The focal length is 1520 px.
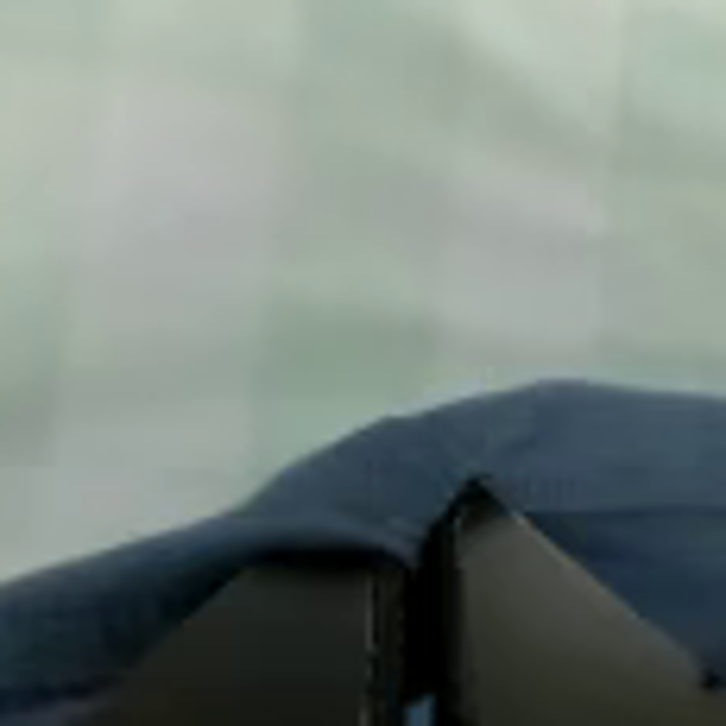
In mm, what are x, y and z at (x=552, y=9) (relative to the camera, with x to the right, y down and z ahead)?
(43, -81, 341)

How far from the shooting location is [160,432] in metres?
0.312

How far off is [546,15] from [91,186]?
0.365 ft

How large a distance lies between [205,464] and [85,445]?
0.026 metres

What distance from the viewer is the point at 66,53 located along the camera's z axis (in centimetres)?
30.6

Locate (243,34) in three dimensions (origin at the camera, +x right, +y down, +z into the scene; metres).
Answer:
(-0.025, -0.069, 0.318)

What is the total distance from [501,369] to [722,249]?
64 millimetres

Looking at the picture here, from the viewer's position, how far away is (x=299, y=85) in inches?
12.63

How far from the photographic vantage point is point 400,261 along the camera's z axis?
12.81 inches

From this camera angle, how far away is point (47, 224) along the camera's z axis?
0.302m

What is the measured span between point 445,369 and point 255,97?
2.77 inches

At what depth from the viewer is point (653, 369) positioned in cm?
34.3

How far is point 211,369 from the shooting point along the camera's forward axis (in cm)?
31.1

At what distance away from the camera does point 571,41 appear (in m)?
0.342

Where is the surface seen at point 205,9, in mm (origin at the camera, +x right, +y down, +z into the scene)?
(-33, -74, 315)

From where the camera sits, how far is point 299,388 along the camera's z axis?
0.317 meters
